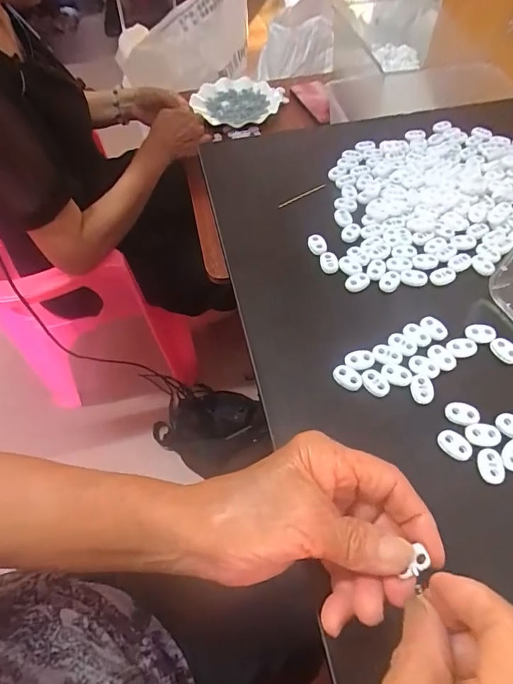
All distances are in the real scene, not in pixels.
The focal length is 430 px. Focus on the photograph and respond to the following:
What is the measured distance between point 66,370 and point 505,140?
1.017 m

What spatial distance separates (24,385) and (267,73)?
172.3 cm

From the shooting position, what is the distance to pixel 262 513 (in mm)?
200

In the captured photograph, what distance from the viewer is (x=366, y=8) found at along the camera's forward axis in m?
1.295

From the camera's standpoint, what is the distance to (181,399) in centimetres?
112.9

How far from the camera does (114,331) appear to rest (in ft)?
3.252

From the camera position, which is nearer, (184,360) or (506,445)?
(506,445)

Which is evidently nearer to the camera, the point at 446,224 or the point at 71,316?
the point at 446,224

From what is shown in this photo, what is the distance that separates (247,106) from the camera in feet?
3.097

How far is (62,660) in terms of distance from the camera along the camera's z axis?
0.914 feet

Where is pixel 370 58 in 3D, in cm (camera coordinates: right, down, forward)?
(26.1, -64.8, 98.3)

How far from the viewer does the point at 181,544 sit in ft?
0.684

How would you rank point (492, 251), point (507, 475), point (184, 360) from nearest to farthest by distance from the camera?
point (507, 475) < point (492, 251) < point (184, 360)

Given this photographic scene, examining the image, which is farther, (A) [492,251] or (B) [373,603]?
(A) [492,251]

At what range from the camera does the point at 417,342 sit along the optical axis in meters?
0.336

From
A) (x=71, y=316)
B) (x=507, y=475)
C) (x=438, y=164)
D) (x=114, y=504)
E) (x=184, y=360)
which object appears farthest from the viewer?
(x=184, y=360)

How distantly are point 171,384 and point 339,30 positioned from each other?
90.2 centimetres

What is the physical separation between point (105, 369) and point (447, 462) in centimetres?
94.1

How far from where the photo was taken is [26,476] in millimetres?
279

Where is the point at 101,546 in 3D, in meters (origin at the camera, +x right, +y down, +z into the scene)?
(-0.085, 0.112, 0.237)

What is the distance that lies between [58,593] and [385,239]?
0.401m

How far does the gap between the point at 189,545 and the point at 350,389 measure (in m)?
0.165

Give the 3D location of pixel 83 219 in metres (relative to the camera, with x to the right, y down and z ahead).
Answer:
(-0.273, -0.193, 0.680)
